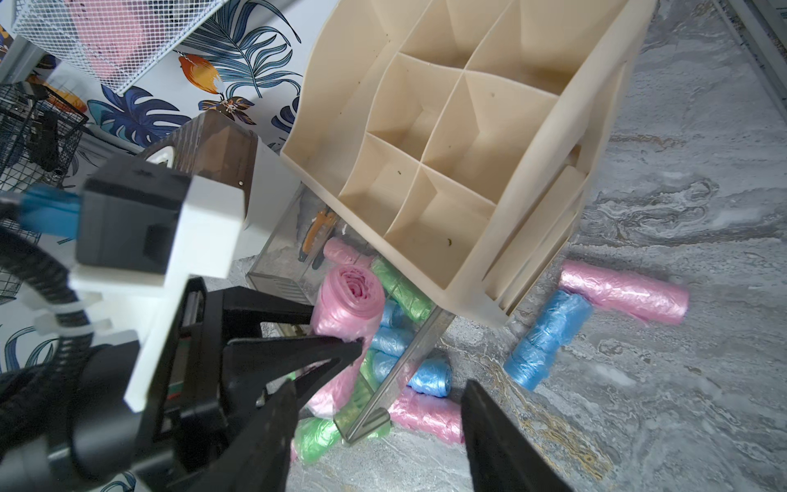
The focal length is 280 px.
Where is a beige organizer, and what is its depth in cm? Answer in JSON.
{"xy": [460, 99], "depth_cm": 15.8}
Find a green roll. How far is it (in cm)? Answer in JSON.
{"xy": [416, 304], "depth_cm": 39.0}
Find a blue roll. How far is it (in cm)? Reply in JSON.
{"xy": [430, 381], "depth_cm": 34.9}
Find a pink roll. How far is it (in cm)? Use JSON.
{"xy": [651, 299], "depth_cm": 27.5}
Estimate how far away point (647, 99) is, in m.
0.355
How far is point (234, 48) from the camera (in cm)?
51.0
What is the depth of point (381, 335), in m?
0.396
